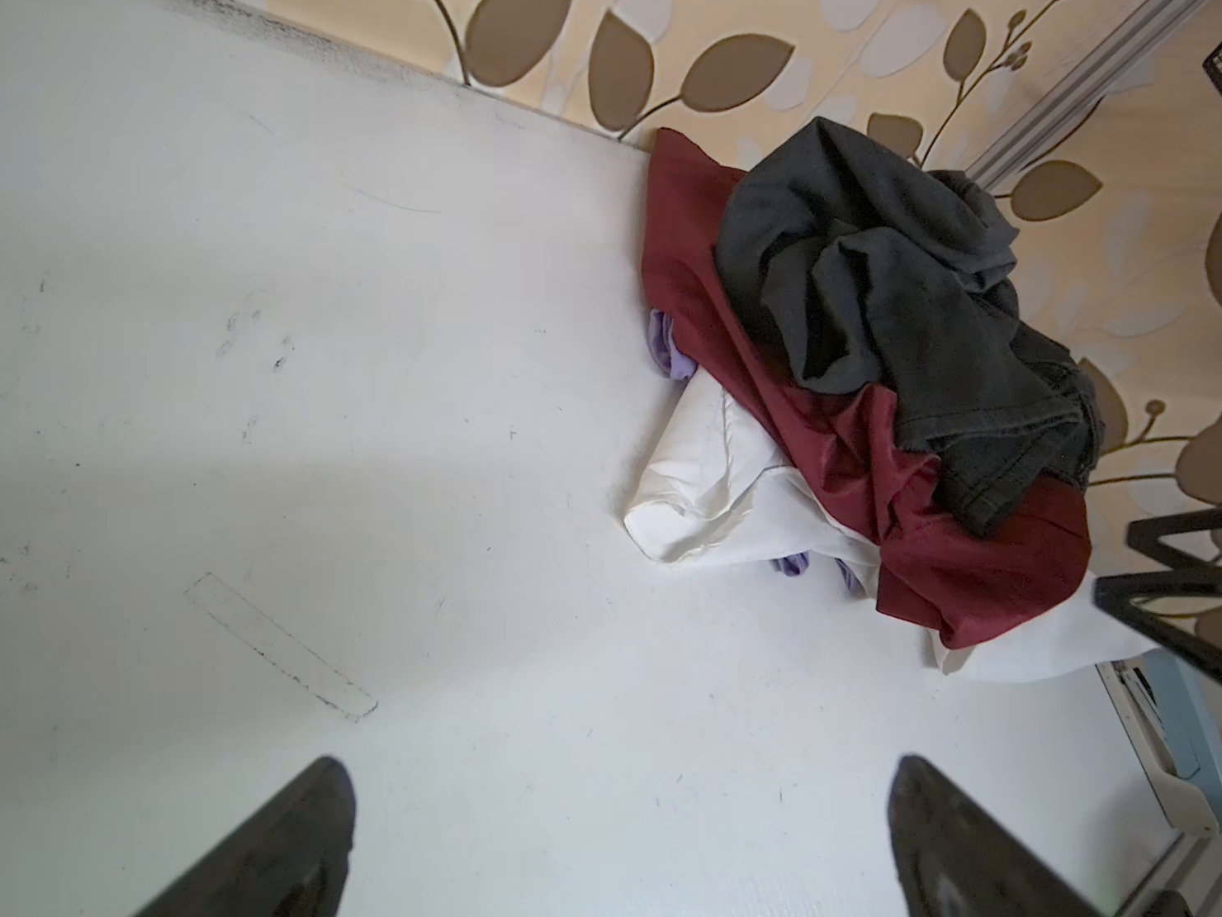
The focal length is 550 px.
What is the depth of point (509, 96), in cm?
49.5
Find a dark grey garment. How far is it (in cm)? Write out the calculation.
Location: (865, 262)
Edges: (754, 168), (1095, 462)
Apparent size = sqrt((1095 - 754)^2 + (462 - 168)^2) = 450 px
Actual size: about 31.7 cm
Depth = focal length * actual size / apparent size = 550 * 31.7 / 450 = 38.7 cm
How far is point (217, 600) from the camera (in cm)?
22.8
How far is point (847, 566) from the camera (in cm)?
41.0
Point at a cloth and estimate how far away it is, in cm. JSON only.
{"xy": [722, 503], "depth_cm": 36.3}
